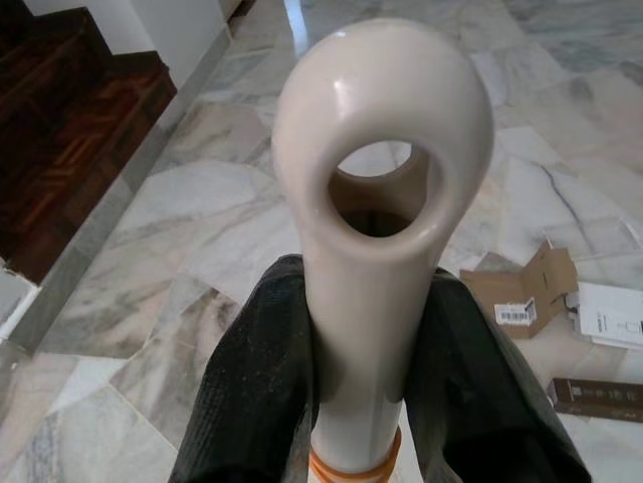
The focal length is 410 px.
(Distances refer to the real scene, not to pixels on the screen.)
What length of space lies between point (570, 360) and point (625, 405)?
0.352 feet

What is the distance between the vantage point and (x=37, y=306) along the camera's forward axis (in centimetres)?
103.7

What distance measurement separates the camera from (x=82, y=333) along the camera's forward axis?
1031 mm

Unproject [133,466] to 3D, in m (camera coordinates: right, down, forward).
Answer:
(-0.372, 0.442, 0.804)

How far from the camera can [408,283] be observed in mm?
61

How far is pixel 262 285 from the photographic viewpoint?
0.244 feet

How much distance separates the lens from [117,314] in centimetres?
104.8

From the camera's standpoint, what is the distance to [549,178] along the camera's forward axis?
40.82 inches

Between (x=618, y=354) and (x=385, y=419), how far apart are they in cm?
87.2

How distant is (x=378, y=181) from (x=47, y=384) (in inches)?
45.61

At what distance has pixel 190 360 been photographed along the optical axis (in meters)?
0.92

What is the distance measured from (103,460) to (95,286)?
18.83 inches

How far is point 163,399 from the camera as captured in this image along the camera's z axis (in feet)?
2.87

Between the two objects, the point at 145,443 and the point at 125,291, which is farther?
the point at 125,291

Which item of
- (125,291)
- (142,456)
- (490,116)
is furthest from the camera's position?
(125,291)

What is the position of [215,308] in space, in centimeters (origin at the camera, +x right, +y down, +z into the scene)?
(-25.9, 16.2, 99.5)

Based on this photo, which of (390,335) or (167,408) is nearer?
(390,335)

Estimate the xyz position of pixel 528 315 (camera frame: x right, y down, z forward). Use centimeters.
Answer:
(41.3, 14.7, 81.2)

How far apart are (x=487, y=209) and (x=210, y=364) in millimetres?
1049

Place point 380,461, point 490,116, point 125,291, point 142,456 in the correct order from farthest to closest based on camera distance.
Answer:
point 125,291, point 142,456, point 380,461, point 490,116

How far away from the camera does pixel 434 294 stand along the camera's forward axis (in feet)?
0.25

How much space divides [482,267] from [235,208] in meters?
0.70
